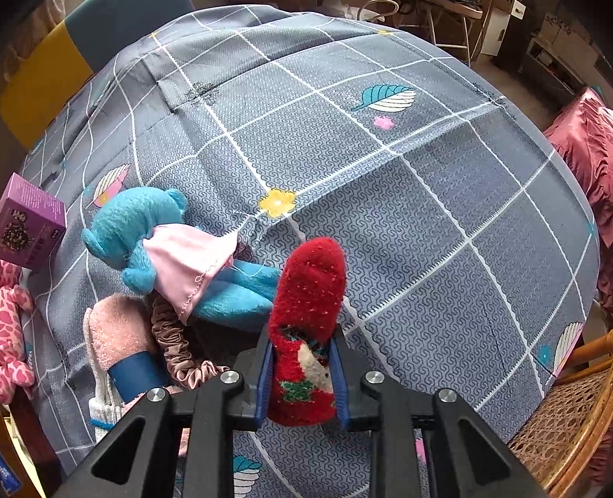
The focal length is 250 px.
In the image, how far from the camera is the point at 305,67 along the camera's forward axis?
9.60 inches

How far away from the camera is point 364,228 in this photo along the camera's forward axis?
0.167m

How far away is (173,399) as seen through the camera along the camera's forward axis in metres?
0.063

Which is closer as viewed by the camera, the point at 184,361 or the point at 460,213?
the point at 184,361

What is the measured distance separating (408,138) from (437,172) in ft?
0.139

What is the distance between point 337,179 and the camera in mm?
182

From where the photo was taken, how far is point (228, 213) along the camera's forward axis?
188 millimetres

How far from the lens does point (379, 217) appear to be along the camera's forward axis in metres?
0.170

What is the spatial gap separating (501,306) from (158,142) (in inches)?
14.62

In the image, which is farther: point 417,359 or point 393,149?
point 393,149

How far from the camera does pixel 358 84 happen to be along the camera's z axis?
0.225m

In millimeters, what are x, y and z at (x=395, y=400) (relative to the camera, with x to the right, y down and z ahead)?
(28, 46, 62)

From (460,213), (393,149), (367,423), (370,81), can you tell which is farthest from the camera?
(370,81)

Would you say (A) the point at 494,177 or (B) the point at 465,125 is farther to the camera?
(B) the point at 465,125

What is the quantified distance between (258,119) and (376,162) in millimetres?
126

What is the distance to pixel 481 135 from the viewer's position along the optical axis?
18.9 cm

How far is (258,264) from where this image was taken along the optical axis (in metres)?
0.148

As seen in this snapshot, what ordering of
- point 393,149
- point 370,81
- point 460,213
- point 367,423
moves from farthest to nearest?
point 370,81, point 393,149, point 460,213, point 367,423

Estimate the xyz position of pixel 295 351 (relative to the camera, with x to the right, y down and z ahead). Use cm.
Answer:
(-0.5, 4.4, 9.8)

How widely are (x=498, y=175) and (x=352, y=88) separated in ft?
0.575

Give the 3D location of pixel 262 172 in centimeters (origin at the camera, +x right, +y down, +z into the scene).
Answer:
(-3.6, -6.4, 19.4)

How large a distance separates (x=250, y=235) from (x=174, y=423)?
131 millimetres

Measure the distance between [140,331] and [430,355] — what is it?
0.197 metres
